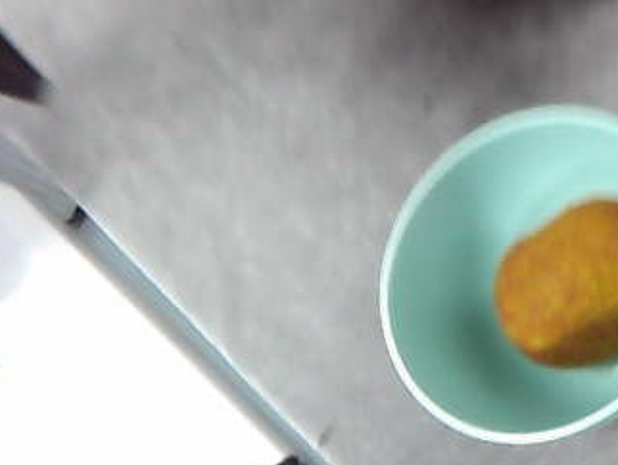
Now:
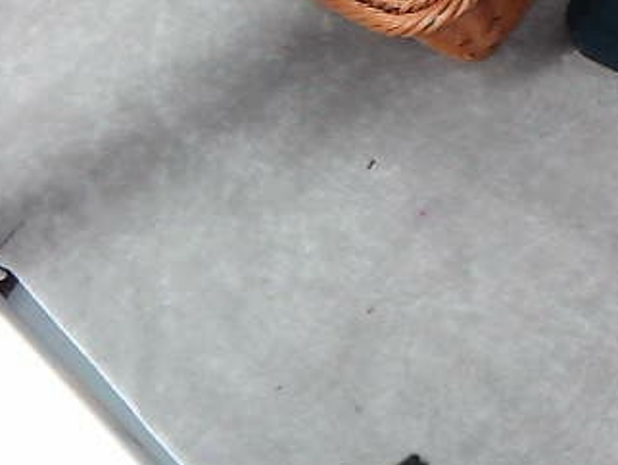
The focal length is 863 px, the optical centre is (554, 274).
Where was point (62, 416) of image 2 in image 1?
[160, 363]
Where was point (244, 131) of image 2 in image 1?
[303, 76]
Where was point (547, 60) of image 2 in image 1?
out of view
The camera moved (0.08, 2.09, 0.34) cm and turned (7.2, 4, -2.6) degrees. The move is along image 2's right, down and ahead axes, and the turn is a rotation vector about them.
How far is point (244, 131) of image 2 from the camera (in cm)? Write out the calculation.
Match in image 1: (303, 76)
Lens distortion: small
With the camera's turn undone = (303, 76) rotated by (-7.2, -4, 2.6) degrees = (249, 172)
Disparity in y = 172 - 131 = 41 px
Pixels from centre = 172 - 274 = -102 px
Depth = (focal length * move down - pixels from centre * move ahead) / disparity = (863 * 2.09 - (-102) * 0.34) / 41 = (1803.67 - (-34.68)) / 41 = 1838.35 / 41 = 44.8 cm
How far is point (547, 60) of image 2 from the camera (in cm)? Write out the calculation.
Match in image 1: out of view, so can't triangulate
Estimated depth ≈ 40.2 cm
